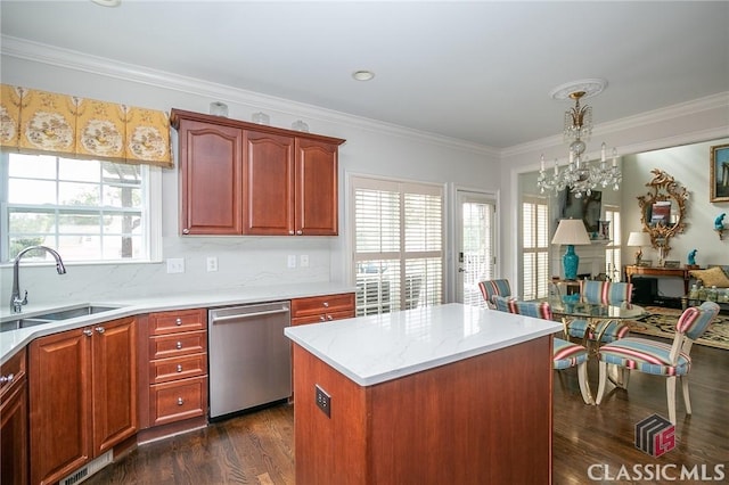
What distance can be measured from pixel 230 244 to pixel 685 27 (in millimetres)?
3545

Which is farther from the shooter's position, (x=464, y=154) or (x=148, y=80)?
(x=464, y=154)

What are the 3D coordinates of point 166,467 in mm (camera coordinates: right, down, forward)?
(-1167, 1329, 2129)

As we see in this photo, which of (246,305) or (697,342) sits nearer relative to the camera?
(246,305)

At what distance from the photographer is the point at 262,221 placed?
2.98 metres

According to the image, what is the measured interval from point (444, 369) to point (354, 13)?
1.97 metres

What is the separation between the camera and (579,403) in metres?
2.88

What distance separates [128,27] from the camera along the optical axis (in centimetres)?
222

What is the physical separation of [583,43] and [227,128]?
2599 mm

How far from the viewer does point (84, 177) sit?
104 inches

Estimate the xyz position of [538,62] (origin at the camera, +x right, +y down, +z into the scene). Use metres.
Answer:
(1.27, -1.32, 2.64)

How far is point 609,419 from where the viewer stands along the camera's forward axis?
8.63ft

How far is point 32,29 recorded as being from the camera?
2.23 metres

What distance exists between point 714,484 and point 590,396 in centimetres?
98

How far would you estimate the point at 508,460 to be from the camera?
162cm

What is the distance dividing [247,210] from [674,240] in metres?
8.53

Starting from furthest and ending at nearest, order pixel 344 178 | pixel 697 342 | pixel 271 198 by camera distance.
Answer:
pixel 697 342 → pixel 344 178 → pixel 271 198

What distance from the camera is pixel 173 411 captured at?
7.99ft

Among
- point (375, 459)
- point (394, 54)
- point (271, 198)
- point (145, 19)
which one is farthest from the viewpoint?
point (271, 198)

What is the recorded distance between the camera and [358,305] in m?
3.80

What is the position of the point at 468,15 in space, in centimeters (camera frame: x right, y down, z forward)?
(61, -132, 210)

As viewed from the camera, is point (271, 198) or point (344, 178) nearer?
point (271, 198)

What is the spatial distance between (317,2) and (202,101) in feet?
4.98
